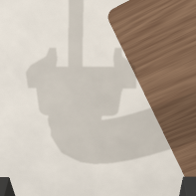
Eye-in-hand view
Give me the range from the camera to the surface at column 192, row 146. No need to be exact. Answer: 47 centimetres
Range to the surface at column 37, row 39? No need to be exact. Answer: 43 centimetres
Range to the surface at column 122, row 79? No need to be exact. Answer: 44 centimetres
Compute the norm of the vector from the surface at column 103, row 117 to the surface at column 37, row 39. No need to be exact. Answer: 13 centimetres
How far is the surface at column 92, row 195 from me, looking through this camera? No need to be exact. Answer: 50 centimetres
